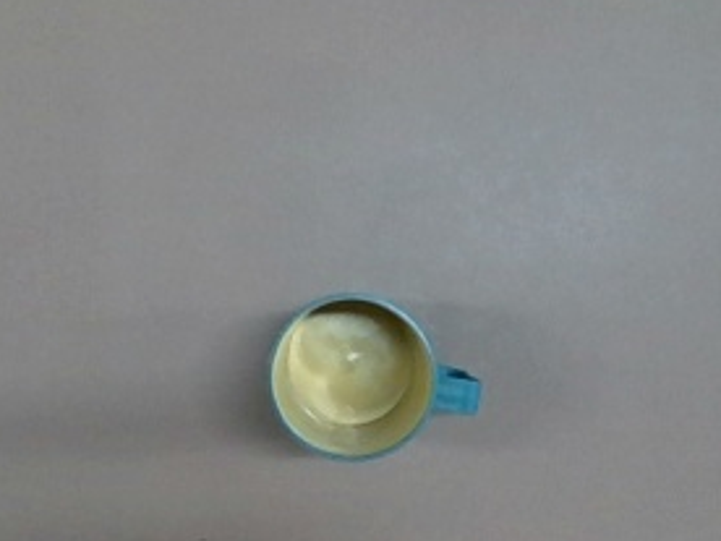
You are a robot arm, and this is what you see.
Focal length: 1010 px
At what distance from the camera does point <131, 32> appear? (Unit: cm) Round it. The camera is 58 cm from point <131, 32>.
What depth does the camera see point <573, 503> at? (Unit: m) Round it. Maybe 0.58 m.
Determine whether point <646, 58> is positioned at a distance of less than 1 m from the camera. Yes
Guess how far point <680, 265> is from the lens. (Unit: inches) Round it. I'd estimate 23 in.
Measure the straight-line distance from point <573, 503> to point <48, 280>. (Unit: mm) The distance is about 330 mm.
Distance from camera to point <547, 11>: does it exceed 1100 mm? No
